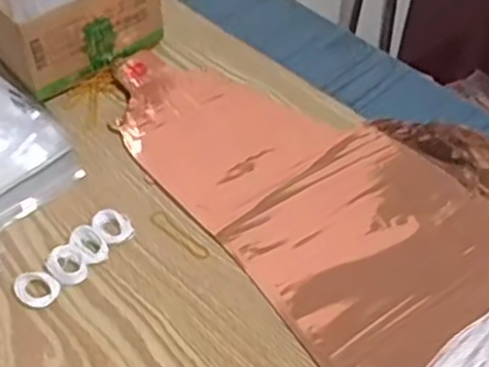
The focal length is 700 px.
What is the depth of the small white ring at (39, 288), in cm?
45.1
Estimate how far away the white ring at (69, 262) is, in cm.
46.1
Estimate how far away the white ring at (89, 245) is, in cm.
46.6
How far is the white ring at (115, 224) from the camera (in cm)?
47.7
